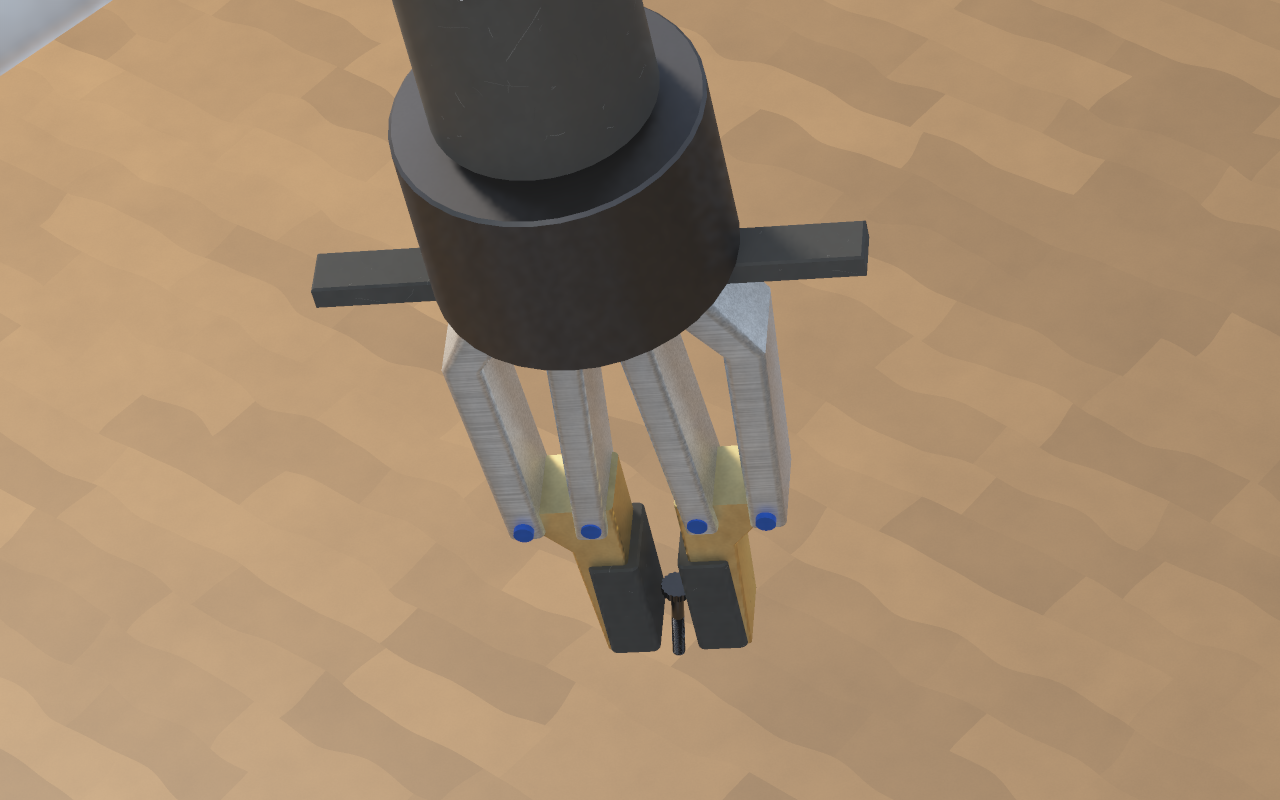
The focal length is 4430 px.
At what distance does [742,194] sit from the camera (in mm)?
2295

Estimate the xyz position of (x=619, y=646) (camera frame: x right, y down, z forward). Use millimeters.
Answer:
(-5, 55, 996)

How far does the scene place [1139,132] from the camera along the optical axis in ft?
7.488

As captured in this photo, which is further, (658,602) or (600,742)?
(600,742)

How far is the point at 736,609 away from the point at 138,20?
154.7 cm

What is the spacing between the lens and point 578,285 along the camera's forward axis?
872 mm

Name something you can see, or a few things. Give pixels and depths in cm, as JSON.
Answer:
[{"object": "bolt", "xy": [677, 598], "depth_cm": 99.2}]

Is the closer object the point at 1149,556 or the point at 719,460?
the point at 719,460

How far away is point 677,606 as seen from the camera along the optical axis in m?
0.997

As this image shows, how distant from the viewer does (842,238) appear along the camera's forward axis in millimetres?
903

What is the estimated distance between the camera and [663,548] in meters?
2.120

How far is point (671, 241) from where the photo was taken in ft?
2.872

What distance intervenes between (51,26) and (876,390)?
1507 millimetres

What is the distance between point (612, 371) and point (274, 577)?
0.666 ft

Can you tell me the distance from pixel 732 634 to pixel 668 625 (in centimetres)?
109.5

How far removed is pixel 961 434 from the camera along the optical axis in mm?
2145

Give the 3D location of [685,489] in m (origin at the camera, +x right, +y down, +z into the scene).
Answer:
(0.010, 0.019, 0.950)

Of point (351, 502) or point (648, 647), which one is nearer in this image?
point (648, 647)
